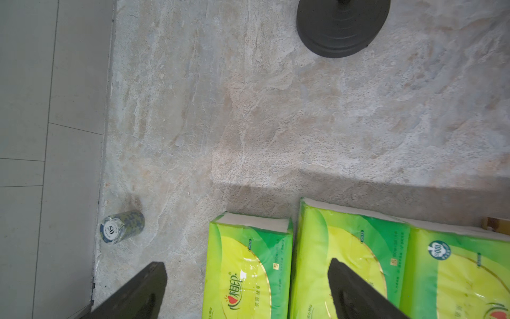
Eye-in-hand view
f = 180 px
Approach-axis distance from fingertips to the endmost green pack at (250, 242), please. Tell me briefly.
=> 7.3 centimeters in the pointing direction.
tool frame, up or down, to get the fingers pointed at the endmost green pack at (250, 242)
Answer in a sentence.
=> Shift down.
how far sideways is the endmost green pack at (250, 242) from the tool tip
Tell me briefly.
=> Around 0.3 centimeters right.
